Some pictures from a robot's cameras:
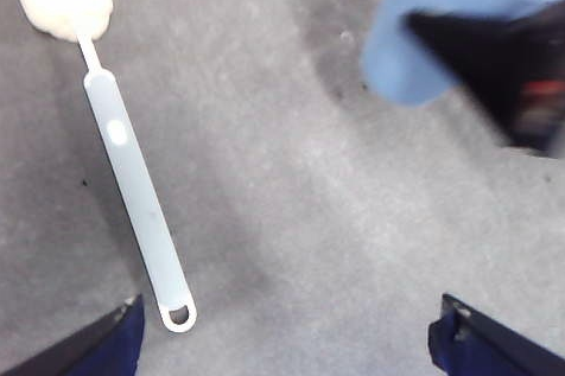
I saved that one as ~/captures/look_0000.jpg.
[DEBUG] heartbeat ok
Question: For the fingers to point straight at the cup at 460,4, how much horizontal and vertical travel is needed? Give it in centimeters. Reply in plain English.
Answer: To center the cup at 460,4 on the tool axis, the gripper moves 8.2 cm to the right and 7.2 cm up.

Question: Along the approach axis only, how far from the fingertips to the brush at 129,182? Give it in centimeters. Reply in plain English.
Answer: In the pointing direction, the distance still to close between the jaws and the brush at 129,182 is 19.8 cm.

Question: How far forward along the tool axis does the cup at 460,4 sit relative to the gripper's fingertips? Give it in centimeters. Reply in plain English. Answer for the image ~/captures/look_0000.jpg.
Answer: Along where the gripper points, the separation between its tips and the cup at 460,4 is 16.6 cm.

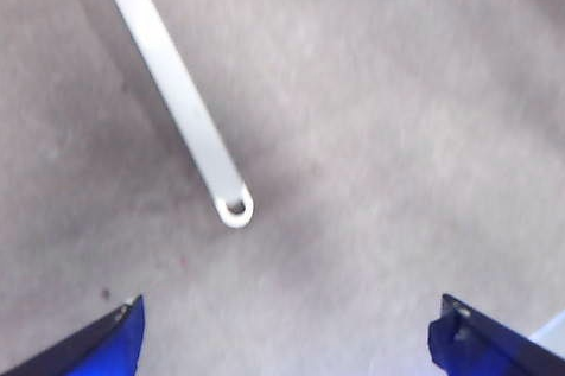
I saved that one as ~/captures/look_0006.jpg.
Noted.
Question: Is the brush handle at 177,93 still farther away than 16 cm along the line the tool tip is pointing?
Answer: yes

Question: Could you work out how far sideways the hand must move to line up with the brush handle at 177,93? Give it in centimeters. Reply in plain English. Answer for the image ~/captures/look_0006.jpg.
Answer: The side-to-side move that centers the gripper on the brush handle at 177,93 is 6.7 cm to the left.

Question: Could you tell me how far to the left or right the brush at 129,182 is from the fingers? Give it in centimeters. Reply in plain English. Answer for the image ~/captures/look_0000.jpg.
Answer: Compared with the fingertips, the brush at 129,182 sits off to the side by 9.8 cm to the left.

